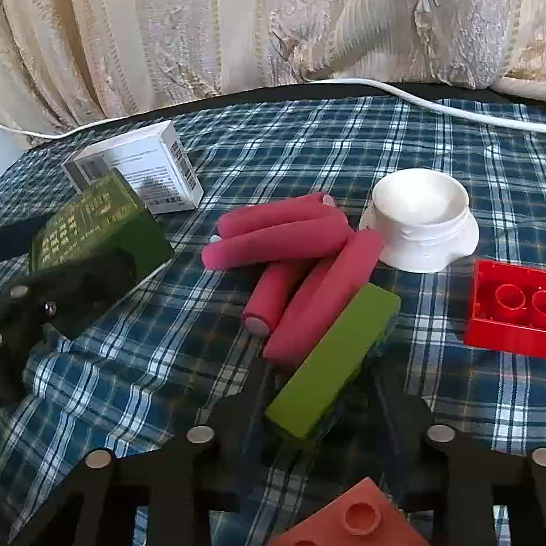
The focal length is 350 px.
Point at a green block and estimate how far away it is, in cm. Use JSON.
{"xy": [310, 393], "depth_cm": 10.4}
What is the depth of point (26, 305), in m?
0.08
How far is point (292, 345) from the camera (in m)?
0.12
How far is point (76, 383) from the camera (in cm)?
14.5
